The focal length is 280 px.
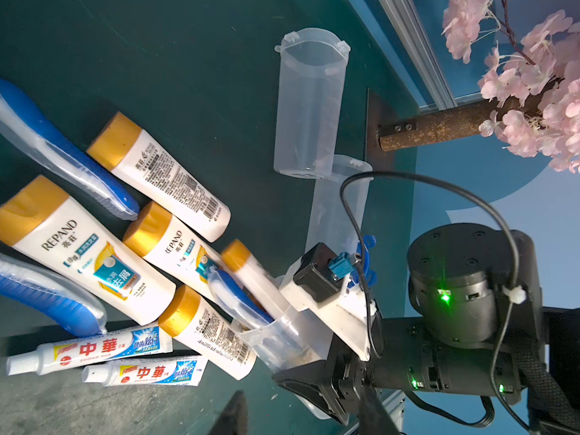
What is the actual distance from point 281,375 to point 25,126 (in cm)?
26.4

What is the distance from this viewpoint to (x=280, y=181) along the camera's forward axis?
0.365m

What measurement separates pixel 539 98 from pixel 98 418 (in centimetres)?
61.7

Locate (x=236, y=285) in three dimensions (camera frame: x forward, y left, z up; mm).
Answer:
(257, 48, -60)

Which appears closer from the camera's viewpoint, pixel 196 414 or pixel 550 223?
pixel 196 414

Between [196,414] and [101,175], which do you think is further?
[196,414]

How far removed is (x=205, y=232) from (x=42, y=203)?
0.113 m

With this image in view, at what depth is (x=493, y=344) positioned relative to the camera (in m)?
0.160

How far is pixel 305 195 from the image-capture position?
15.87 inches

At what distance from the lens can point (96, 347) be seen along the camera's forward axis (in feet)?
0.688

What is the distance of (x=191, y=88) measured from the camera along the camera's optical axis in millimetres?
276

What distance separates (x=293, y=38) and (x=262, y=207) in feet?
0.582

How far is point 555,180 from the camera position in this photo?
579 mm

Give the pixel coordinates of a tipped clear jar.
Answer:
[281, 343]

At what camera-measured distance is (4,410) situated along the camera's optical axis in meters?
0.185

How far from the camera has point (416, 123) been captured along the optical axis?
507mm

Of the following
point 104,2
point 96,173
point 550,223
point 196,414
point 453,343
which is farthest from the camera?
point 550,223

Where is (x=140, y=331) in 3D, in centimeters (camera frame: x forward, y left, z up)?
(23.3, 12.2, -8.9)
